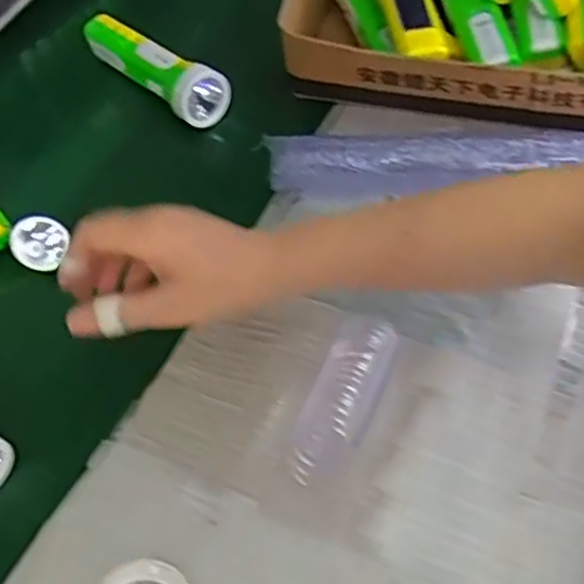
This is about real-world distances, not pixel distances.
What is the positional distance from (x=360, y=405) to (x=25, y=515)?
300 millimetres

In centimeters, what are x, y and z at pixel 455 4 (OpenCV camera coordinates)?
(13.8, -24.1, 56.2)

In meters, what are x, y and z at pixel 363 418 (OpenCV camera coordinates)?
(0.050, 0.087, 0.456)

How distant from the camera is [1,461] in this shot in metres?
0.478

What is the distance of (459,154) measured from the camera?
1.703ft

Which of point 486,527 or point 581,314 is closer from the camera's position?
point 486,527

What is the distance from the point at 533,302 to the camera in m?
0.485

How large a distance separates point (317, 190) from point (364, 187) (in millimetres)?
39

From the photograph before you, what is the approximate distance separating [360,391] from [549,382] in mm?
132

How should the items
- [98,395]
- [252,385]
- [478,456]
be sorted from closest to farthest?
[478,456], [252,385], [98,395]

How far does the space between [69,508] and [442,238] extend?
30.7cm

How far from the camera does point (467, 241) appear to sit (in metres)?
0.384

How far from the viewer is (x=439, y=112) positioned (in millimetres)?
584

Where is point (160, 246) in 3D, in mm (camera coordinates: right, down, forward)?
(-75, -26, 406)

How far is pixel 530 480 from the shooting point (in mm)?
418

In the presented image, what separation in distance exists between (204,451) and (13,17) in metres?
0.504

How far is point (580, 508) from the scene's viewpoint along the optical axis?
1.315 feet

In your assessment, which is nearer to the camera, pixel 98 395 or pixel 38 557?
pixel 38 557

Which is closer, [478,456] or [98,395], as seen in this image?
[478,456]

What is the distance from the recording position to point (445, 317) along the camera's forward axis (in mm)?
492

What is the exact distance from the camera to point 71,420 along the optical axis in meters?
0.604

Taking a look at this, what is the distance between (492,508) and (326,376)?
0.145 m

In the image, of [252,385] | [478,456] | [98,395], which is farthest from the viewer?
[98,395]
